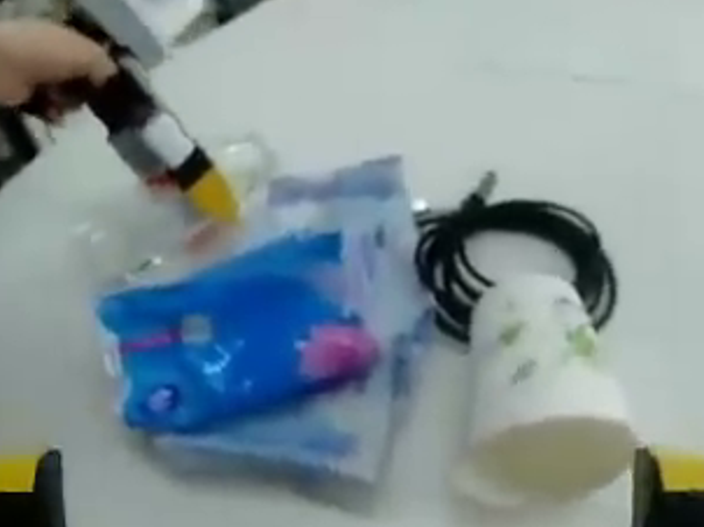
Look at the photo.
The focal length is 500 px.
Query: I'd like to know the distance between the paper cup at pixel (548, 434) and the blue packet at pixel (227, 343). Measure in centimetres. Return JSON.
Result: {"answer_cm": 15.3}
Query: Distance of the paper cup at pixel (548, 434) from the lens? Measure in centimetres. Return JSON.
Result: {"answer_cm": 14.0}
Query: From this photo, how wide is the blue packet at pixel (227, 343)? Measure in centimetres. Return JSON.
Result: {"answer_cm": 7.4}
